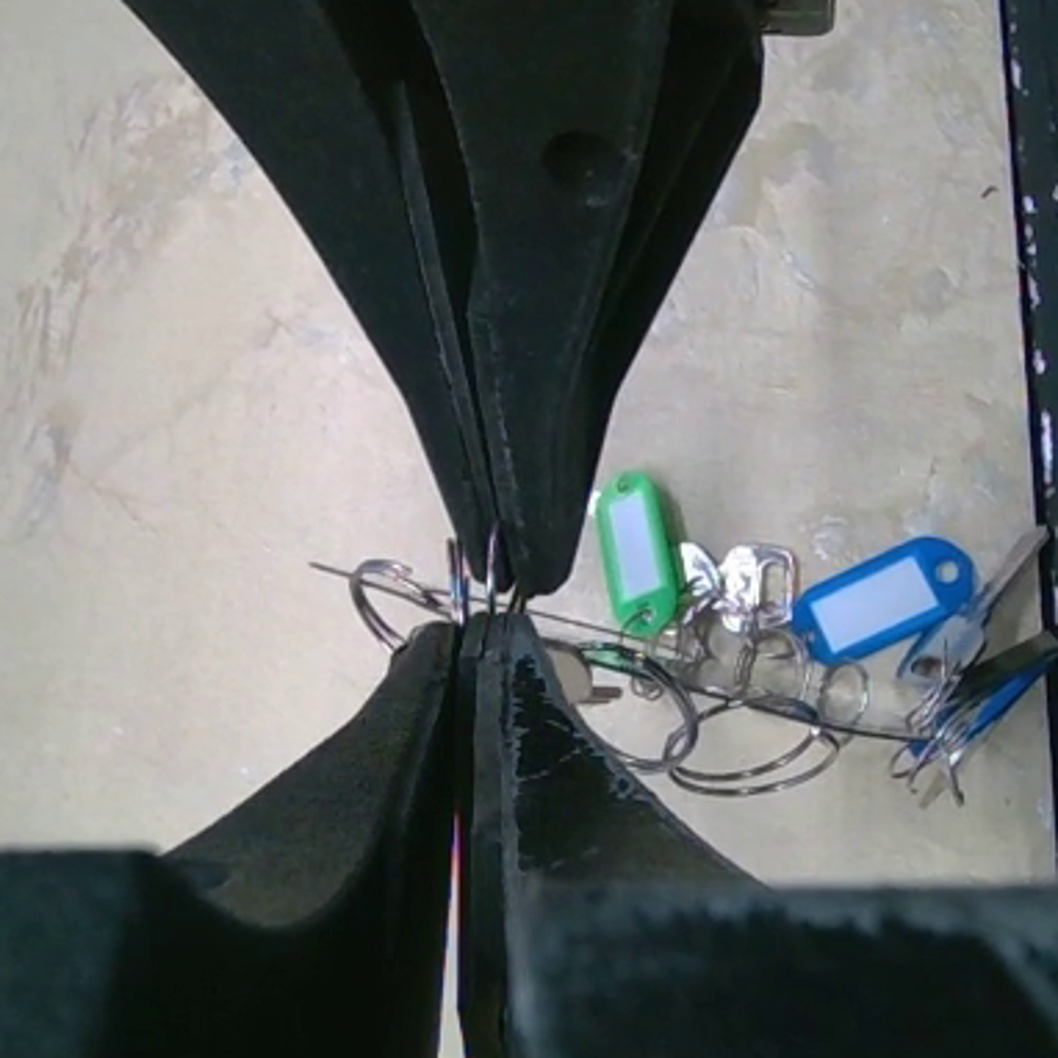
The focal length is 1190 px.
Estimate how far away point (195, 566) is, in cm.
41.6
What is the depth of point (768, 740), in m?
0.314
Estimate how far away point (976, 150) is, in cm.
34.2
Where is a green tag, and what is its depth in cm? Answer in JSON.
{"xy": [635, 547], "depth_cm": 33.6}
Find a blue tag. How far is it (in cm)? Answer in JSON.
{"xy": [895, 594], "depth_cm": 30.8}
